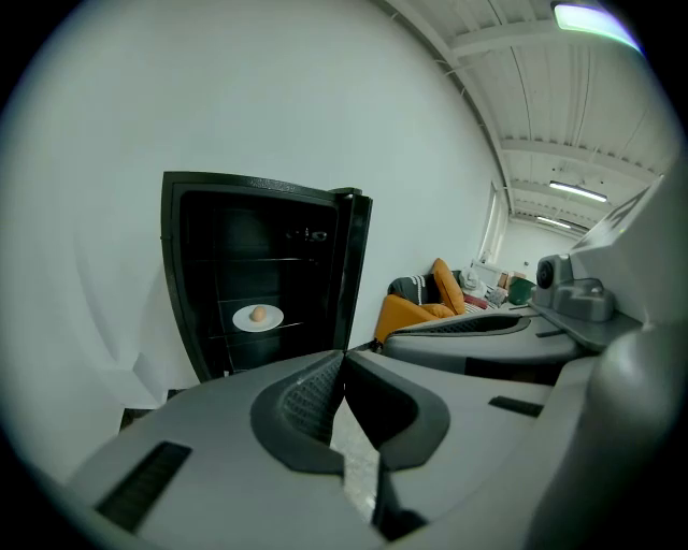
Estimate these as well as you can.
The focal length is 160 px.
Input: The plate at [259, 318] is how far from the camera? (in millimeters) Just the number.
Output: 456
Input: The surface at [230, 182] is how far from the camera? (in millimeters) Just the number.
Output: 230
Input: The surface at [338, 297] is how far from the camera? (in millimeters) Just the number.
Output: 407
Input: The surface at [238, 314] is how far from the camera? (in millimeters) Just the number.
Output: 462
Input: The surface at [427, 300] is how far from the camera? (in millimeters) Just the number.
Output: 1303
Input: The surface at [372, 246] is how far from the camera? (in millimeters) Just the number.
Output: 940
